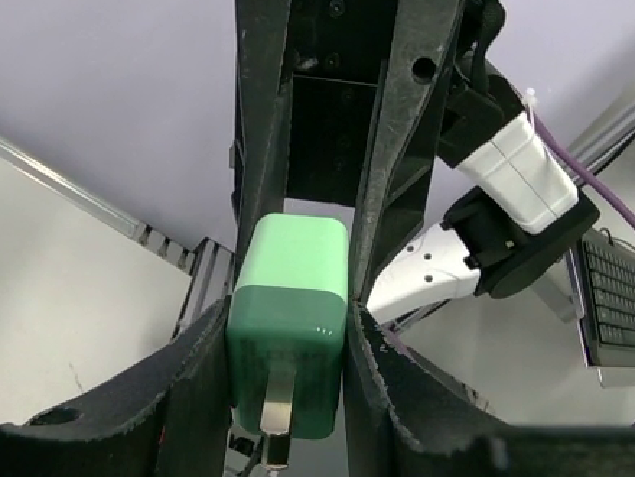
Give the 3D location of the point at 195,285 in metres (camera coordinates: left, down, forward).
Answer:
(0.158, 0.061, 0.733)

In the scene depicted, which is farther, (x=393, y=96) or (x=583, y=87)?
(x=583, y=87)

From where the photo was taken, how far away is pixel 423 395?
85mm

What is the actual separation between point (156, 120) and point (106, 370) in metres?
0.324

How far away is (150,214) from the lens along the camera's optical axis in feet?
2.616

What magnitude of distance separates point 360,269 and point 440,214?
649 millimetres

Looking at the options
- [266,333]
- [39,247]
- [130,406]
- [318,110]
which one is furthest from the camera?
[39,247]

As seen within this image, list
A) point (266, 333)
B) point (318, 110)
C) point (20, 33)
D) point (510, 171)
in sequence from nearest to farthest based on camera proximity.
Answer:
point (266, 333), point (318, 110), point (510, 171), point (20, 33)

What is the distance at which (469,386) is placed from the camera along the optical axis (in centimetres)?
109.5

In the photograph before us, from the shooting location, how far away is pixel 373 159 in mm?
169

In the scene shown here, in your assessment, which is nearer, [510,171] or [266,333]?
[266,333]

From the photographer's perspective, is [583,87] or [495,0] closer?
[495,0]

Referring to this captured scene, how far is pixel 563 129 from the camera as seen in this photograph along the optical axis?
0.744 meters

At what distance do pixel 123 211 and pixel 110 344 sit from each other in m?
0.245

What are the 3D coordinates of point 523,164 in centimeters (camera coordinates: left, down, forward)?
(-15.0, -5.4, 41.3)

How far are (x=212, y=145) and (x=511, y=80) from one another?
38.8 cm

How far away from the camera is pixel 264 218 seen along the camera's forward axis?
149 mm

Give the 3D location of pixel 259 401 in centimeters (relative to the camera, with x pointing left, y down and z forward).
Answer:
(0.8, 2.4, 8.2)

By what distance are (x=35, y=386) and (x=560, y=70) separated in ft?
2.225

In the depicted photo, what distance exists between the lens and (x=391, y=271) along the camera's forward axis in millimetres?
522

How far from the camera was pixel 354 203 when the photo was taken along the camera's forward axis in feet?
0.734

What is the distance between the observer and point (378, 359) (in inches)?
4.15

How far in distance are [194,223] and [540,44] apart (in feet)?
1.670
